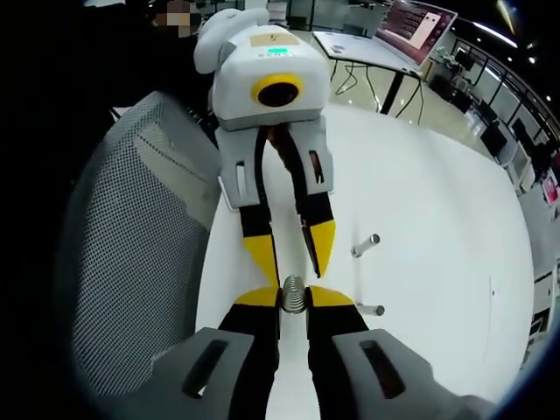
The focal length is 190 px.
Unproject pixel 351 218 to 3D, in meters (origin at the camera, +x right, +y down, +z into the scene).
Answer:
(0.094, 0.016, 0.260)

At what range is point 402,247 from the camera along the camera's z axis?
0.780 ft

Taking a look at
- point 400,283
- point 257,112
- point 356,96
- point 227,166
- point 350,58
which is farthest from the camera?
point 356,96

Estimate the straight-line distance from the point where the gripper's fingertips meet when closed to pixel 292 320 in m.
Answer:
0.10

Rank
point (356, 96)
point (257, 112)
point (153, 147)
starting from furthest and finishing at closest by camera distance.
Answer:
1. point (356, 96)
2. point (153, 147)
3. point (257, 112)

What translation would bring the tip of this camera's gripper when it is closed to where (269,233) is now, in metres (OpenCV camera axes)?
(-0.017, -0.043, 0.009)

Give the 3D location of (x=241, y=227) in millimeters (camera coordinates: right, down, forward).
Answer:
(-63, 29, 246)

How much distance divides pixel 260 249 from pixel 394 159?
1.089 ft

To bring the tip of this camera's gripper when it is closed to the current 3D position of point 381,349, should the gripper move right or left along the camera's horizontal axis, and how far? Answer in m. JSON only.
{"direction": "right", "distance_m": 0.027}

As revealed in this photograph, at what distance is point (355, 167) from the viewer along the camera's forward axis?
1.010ft

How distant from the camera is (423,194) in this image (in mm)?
288

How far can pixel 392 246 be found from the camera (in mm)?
239

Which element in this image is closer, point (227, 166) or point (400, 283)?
point (227, 166)

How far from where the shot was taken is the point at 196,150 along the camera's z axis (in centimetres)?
24.1

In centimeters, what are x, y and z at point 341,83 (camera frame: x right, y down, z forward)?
(53.0, -120.4, 146.1)

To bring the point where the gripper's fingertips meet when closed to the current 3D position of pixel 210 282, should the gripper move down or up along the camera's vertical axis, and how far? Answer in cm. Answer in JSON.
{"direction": "down", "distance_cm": 3.4}

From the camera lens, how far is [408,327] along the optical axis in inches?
6.99

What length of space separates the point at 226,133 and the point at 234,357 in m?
0.13

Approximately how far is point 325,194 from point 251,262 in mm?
138

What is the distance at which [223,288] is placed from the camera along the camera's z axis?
206mm

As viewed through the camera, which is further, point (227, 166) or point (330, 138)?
point (330, 138)

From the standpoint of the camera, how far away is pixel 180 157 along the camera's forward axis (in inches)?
8.56

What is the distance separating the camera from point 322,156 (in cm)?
13.7

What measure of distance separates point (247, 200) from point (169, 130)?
167 mm

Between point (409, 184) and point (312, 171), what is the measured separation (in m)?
0.27

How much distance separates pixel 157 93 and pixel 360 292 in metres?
0.36

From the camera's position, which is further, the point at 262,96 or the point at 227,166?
the point at 227,166
